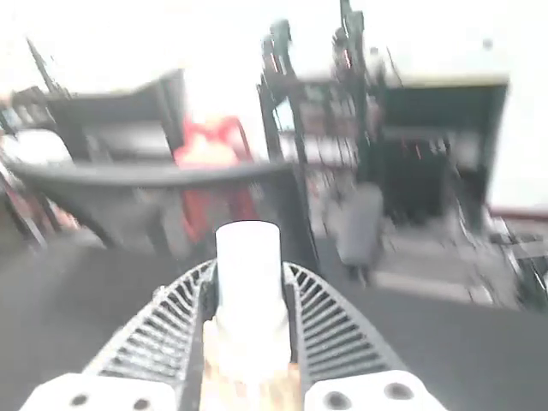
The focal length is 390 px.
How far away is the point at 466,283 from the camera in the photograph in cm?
136.0

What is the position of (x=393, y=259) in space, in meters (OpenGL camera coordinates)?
(0.490, -0.232, -1.520)

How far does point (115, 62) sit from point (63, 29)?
1.220 ft

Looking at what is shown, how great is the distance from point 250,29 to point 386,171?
959 millimetres

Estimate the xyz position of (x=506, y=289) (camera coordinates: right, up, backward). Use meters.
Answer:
(0.807, -0.302, -1.316)

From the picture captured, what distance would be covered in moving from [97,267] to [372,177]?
1055 millimetres

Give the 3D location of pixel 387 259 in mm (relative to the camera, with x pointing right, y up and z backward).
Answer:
(468, -233, -1526)

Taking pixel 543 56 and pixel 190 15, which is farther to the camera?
pixel 190 15

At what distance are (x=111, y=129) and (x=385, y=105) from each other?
1.75 metres

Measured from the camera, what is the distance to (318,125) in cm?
133.6

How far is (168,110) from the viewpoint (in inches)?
88.59

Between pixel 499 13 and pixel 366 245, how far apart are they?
118.7 centimetres

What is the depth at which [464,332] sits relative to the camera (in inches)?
17.64

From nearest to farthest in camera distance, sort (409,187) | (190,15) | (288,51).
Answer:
1. (288,51)
2. (409,187)
3. (190,15)

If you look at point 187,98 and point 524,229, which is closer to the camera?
point 524,229

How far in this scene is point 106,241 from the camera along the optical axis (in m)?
0.66

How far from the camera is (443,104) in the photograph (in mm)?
1468

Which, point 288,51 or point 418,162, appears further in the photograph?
point 418,162

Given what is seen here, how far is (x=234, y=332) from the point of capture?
0.12 meters

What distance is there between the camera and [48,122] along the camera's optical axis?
2013 mm

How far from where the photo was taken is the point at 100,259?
0.65 meters

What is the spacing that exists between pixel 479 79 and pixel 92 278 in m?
1.47

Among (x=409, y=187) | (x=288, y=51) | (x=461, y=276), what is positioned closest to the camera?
(x=288, y=51)
